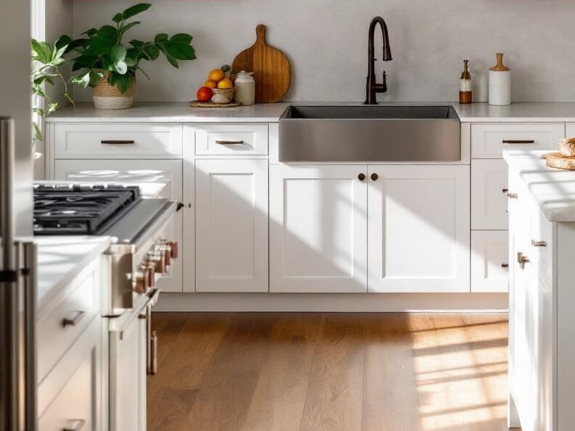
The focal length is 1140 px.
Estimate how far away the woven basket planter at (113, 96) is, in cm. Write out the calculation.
Edge pixels: (92, 94), (134, 94)
Physical size ≈ 20.0 cm
Apparent size = 134 - 92 = 42 px
Depth = focal length * physical size / apparent size = 1140 * 20.0 / 42 = 542.9 cm
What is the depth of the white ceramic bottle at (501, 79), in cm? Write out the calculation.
Edge pixels: (499, 52), (498, 106)
Physical size ≈ 26.4 cm
Apparent size = sqrt((499 - 498)^2 + (106 - 52)^2) = 54 px
Depth = focal length * physical size / apparent size = 1140 * 26.4 / 54 = 557.3 cm
